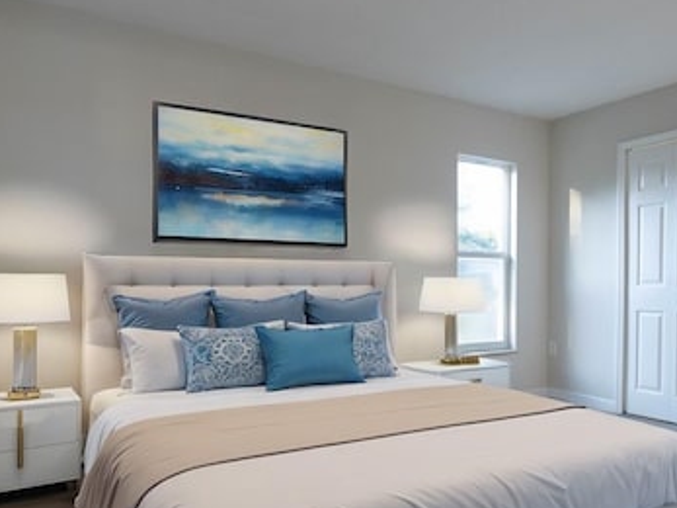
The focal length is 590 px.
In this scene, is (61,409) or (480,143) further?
(480,143)

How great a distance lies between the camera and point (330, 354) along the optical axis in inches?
121

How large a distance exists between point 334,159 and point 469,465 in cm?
281

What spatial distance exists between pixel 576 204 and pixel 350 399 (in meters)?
3.34

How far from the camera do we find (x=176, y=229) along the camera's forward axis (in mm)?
3718

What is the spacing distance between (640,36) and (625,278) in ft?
6.34

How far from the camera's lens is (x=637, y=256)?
4.51m

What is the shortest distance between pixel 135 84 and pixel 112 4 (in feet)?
1.40

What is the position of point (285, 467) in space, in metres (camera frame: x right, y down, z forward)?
(-0.15, 0.64, 1.74)

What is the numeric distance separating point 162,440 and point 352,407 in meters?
0.79

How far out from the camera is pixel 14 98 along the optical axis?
11.1ft

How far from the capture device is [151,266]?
11.5 ft

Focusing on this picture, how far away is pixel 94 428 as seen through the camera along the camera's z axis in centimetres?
279

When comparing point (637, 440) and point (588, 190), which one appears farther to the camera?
point (588, 190)

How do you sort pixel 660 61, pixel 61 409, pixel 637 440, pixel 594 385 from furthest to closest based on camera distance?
pixel 594 385 → pixel 660 61 → pixel 61 409 → pixel 637 440

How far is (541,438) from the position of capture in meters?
2.01

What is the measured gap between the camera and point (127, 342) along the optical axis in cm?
308

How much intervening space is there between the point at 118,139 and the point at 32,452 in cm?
175

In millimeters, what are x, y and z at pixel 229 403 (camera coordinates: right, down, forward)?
(-476, 670, 2657)

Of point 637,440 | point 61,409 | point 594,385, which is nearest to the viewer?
point 637,440

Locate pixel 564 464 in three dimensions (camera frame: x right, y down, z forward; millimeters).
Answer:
(742, 687, 1828)

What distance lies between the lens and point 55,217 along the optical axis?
345 centimetres
